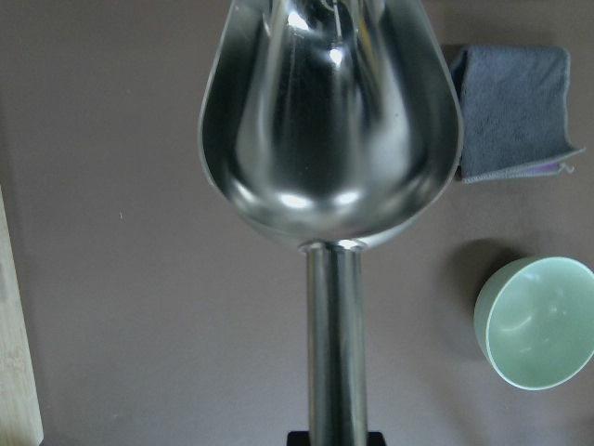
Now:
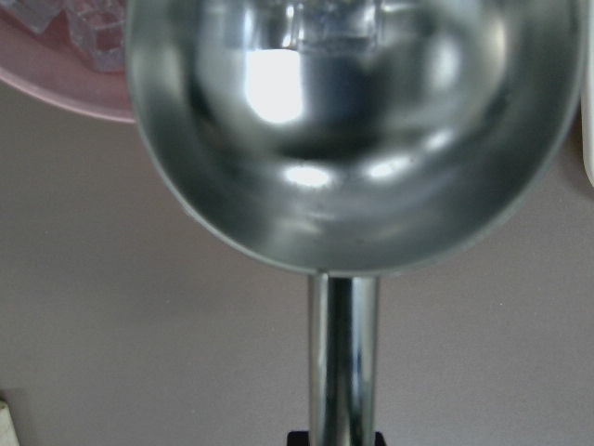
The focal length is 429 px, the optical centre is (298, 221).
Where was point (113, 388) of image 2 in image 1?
[68, 67]
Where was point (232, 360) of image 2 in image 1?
[159, 54]
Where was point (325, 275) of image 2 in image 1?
moved
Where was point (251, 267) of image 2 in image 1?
out of view
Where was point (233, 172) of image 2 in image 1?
moved
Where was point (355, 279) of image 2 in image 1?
moved
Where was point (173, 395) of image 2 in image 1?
[113, 77]
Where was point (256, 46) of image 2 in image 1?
out of view
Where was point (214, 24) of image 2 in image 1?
out of view
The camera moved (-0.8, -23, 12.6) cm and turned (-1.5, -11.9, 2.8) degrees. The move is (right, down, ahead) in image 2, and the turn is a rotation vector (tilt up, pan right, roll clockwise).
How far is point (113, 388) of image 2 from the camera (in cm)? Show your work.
In image 1: (68, 67)
Lens distortion: small
Without the rotation = (68, 67) rotated by (1.5, 11.9, -2.8) degrees = (164, 76)
Shift in y = 76 - 388 = -312 px
Pixels from centre = 76 - 221 = -145 px
Depth = (focal length * move down - pixels from centre * move ahead) / shift = (429 * (-23) - (-145) * 12.6) / (-312) = (-9867 - (-1827)) / (-312) = -8040 / (-312) = 25.8 cm
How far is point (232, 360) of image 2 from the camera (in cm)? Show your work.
In image 1: (159, 54)
Lens distortion: small
Without the rotation = (159, 54) rotated by (1.5, 11.9, -2.8) degrees = (244, 54)
Shift in y = 54 - 360 = -306 px
Pixels from centre = 54 - 221 = -167 px
Depth = (focal length * move down - pixels from centre * move ahead) / shift = (429 * (-23) - (-167) * 12.6) / (-306) = (-9867 - (-2104.2)) / (-306) = -7762.8 / (-306) = 25.4 cm
